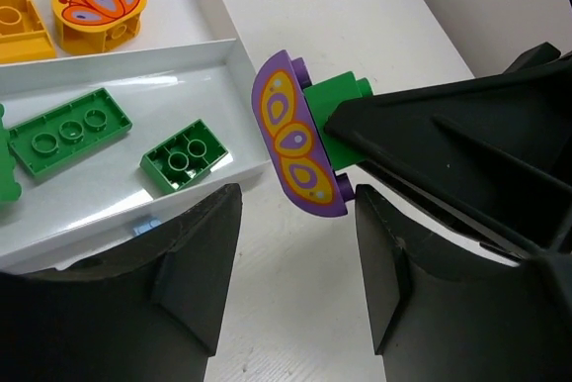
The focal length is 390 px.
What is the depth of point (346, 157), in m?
0.14
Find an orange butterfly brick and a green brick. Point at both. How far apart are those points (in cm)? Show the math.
Orange butterfly brick: at (97, 8), depth ≈ 25.2 cm
Green brick: at (176, 164), depth ≈ 26.1 cm
Offset across the image ≈ 11.4 cm
Depth offset = 26.1 - 25.2 = 0.9 cm
Distance = √(offset across the image² + depth offset²) = √(11.4² + 0.9²) = 11.4 cm
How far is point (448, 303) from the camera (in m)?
0.05
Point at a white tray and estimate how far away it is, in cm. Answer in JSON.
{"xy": [185, 70], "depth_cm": 30.4}
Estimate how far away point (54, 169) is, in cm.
23.0
